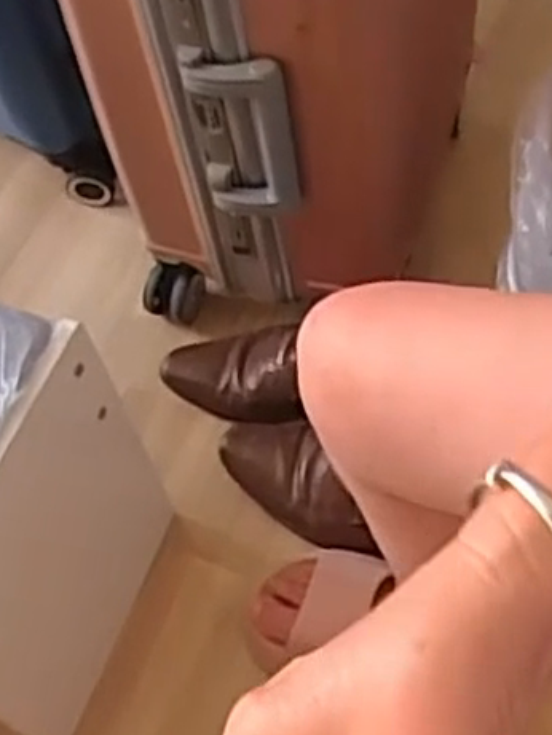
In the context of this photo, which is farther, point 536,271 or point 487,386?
point 536,271

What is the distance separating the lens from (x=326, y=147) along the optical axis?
0.857 m

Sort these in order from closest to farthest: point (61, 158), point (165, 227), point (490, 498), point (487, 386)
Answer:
point (490, 498) → point (487, 386) → point (165, 227) → point (61, 158)

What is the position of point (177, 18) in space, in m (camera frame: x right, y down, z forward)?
(-0.069, -0.247, 0.733)

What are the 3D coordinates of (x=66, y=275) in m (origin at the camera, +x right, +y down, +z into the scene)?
(-0.233, -0.106, 1.204)

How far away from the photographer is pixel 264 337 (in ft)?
3.510

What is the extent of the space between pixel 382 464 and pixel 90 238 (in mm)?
711

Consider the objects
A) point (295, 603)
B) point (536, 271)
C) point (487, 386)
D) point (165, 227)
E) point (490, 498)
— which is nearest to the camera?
point (490, 498)

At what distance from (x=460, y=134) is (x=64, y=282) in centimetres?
49.3

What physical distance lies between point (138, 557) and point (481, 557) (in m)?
0.708

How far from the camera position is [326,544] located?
99.2 centimetres

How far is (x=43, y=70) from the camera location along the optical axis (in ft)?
3.583

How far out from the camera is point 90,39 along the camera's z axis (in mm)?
821

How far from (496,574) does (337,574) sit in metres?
0.662

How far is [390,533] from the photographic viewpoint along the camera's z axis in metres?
0.641

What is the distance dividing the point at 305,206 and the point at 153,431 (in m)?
0.330

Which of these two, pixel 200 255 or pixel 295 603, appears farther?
pixel 200 255

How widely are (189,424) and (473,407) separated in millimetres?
601

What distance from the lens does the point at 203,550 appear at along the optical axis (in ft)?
3.337

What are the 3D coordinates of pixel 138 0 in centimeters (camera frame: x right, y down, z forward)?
(-9.7, -25.8, 72.9)

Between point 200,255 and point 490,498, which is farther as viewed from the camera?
point 200,255

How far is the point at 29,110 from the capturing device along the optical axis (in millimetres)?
1138

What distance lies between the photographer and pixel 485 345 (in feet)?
1.700
